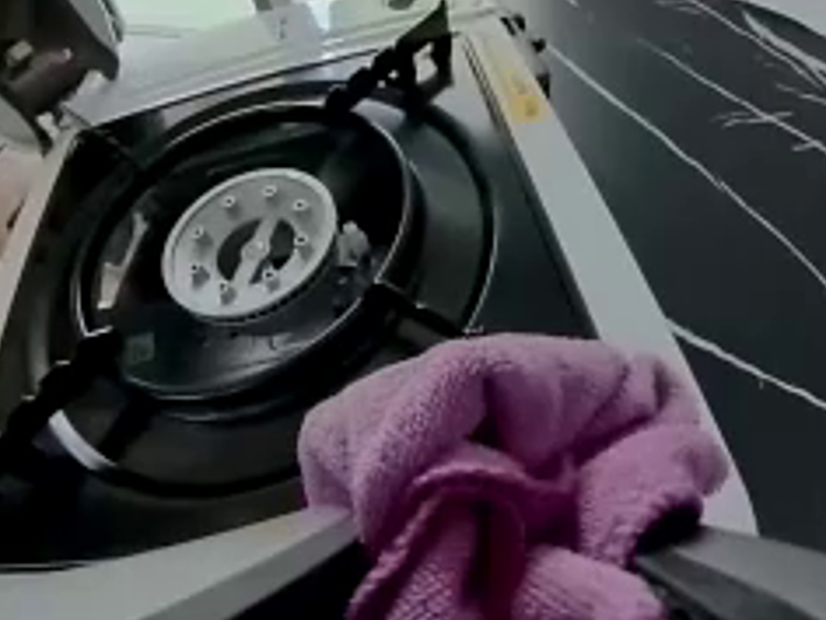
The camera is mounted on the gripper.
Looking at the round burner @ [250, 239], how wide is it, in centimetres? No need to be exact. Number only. 7
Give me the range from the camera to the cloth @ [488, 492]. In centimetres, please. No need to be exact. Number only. 8
